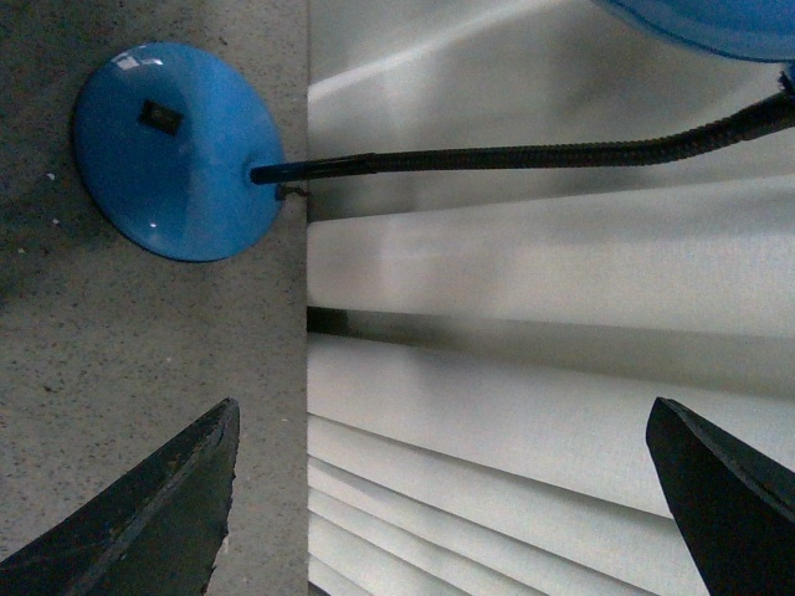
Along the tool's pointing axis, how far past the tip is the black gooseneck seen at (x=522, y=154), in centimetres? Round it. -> 14 centimetres
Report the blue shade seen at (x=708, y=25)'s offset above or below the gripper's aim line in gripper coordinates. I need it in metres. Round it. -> up 0.07 metres
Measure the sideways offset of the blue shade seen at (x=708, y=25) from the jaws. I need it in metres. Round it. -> right 0.06 metres
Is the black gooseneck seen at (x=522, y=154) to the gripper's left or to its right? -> right
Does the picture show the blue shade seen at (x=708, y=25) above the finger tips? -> yes
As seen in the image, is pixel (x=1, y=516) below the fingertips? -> yes
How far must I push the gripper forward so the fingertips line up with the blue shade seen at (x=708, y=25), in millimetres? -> 50 millimetres
